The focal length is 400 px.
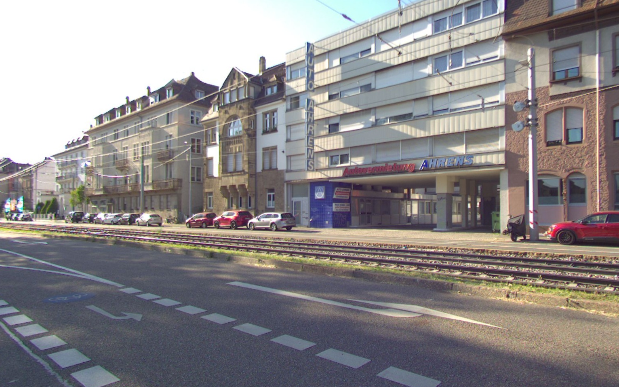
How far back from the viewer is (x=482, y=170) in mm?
24995

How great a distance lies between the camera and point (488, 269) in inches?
386

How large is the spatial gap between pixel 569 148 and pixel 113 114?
2674 inches

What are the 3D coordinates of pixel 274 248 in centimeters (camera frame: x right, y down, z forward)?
(-145, 225, 1681)

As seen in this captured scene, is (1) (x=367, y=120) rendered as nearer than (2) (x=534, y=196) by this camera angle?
No

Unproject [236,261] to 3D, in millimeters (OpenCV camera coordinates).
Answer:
(-1919, 1726, 10626)

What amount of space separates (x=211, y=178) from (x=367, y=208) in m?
18.8

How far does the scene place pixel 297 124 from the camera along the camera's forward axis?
36903mm

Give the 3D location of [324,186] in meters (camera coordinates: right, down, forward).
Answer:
(1.28, -0.58, 34.69)

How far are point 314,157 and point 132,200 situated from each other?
3699cm

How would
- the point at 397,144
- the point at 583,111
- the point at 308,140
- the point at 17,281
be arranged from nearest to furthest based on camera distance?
the point at 17,281 < the point at 583,111 < the point at 397,144 < the point at 308,140

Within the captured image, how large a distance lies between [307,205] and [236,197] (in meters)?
10.1

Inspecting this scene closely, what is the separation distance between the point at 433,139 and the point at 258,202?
1913 cm

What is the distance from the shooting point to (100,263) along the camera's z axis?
10.9 meters

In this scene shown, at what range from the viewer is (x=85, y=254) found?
13137mm

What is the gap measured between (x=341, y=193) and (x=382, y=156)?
5.69 metres

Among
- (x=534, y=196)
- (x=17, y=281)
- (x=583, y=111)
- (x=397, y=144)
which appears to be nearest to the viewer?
(x=17, y=281)

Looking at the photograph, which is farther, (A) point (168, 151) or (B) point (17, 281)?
(A) point (168, 151)

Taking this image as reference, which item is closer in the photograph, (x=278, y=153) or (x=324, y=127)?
(x=324, y=127)

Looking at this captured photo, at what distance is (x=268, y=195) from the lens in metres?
40.0

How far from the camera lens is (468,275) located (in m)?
10.0

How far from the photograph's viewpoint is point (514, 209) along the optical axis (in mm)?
23885

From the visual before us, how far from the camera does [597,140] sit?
832 inches
